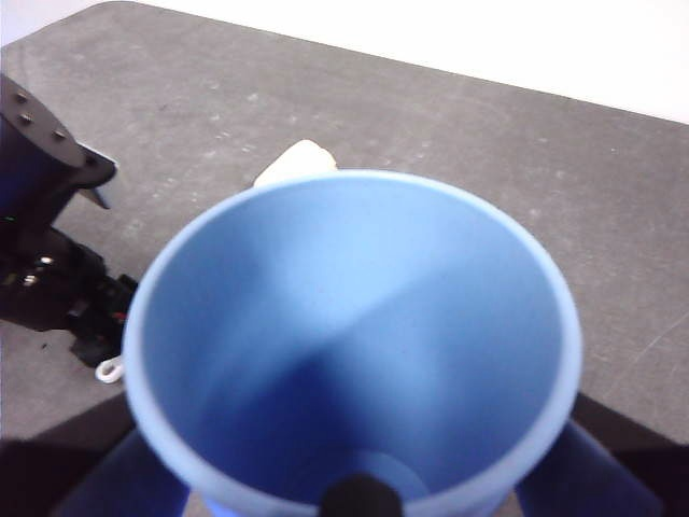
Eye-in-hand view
Could you estimate how far the cup near 355,335 is from the camera?
Answer: 13.0 cm.
Tell me the distance between the camera and the spot at 258,172.
Answer: 57.5 cm.
In terms of distance to the camera, which is greater: the spot at 661,187 or the spot at 432,414?
Answer: The spot at 661,187.
Quick check: how far is the spot at 496,332 from the cup near 355,335?
Answer: 4.2 cm.
Which lies at a shorter distance from the camera: the spot at 489,128 or the spot at 291,472?
Answer: The spot at 291,472.
Estimate the distance that separates the spot at 291,472 and the spot at 432,414.
Answer: 4.6 cm.
farther from camera: the spot at 60,453 or the spot at 496,332?
Answer: The spot at 496,332.
Could you work out the distance between the spot at 489,128 and the spot at 661,187?
Answer: 21.6 cm.
